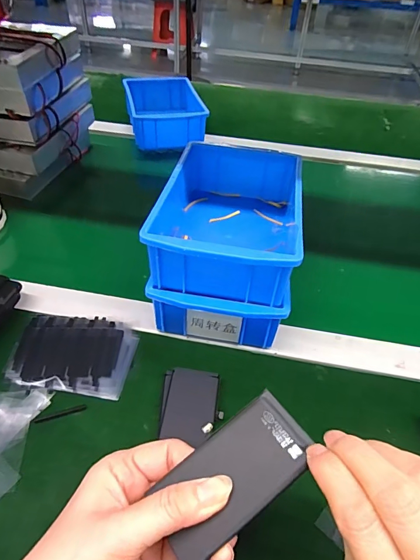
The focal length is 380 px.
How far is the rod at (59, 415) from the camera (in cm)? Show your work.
Endpoints: (33, 422), (86, 406)
Actual size: about 4.8 cm
Size in the image = sqrt((86 - 33)^2 + (422 - 406)^2) = 55 px
Distance from the camera = focal length * actual size / size in the image = 380 * 4.8 / 55 = 33.2 cm
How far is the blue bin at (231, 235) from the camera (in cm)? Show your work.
Endpoints: (220, 145), (220, 299)
Actual size: about 15.8 cm
Size in the image = 299 - 145 = 154 px
Distance from the camera = focal length * actual size / size in the image = 380 * 15.8 / 154 = 39.0 cm
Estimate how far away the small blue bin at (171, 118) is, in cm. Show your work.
Endpoints: (127, 113), (209, 113)
Actual size: about 15.5 cm
Size in the image = 209 - 127 = 82 px
Distance from the camera = focal length * actual size / size in the image = 380 * 15.5 / 82 = 71.8 cm
